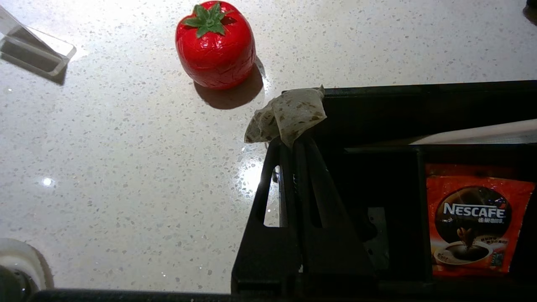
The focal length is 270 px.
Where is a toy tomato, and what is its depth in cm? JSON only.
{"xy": [215, 43], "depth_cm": 22.5}
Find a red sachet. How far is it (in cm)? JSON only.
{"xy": [476, 220], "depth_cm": 17.2}
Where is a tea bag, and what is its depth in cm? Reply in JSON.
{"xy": [287, 115], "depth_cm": 11.0}
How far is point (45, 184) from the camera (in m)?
0.267
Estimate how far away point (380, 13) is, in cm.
29.1
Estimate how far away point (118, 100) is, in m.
0.290
